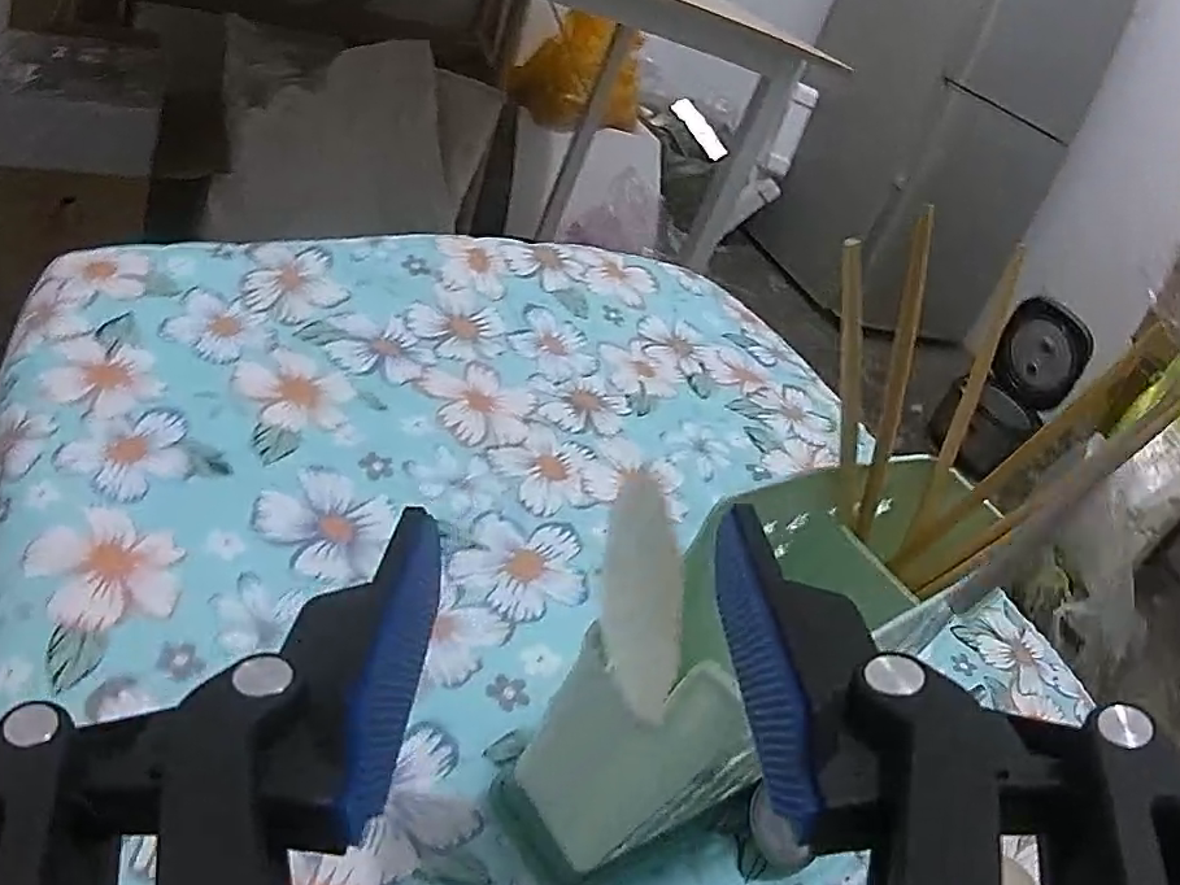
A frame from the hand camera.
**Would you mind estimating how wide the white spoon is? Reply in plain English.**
Looks like 1.9 centimeters.

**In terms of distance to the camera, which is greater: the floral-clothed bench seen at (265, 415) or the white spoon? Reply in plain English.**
Probably the floral-clothed bench.

